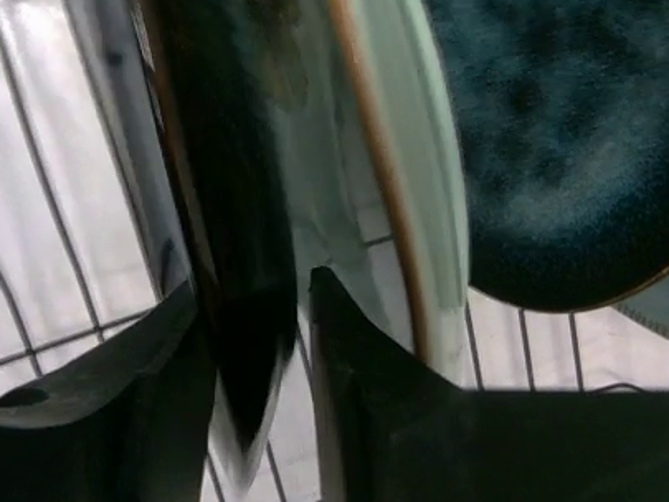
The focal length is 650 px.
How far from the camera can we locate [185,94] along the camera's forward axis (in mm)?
108

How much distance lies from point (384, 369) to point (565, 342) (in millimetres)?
286

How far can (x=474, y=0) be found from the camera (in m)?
0.217

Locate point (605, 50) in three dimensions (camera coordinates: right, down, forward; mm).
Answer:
(78, -58, 187)

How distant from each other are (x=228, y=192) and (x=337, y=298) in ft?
0.092

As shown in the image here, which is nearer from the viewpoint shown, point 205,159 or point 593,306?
point 205,159

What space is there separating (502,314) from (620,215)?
5.40 inches

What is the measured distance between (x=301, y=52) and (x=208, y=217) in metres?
0.034

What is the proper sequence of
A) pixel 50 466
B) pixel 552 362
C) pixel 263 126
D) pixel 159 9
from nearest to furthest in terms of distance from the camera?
pixel 50 466
pixel 159 9
pixel 263 126
pixel 552 362

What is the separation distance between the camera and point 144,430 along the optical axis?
2.96 inches

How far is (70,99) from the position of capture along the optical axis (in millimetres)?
244

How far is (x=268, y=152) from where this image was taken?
0.415 ft

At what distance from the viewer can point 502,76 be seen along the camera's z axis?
221 millimetres

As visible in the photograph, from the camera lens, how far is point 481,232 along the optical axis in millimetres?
253

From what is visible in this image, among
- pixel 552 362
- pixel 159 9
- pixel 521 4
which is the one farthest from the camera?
pixel 552 362

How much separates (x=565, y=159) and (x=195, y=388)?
0.494ft

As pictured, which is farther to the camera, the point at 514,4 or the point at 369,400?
the point at 514,4

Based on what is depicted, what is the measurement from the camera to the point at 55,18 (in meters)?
0.234

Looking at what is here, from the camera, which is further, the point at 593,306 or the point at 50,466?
the point at 593,306

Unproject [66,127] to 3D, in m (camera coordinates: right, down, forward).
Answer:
(-0.106, -0.049, 0.247)

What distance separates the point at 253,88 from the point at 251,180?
0.058ft

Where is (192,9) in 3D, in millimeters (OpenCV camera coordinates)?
(-25, -43, 109)

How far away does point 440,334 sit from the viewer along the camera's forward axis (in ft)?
0.349
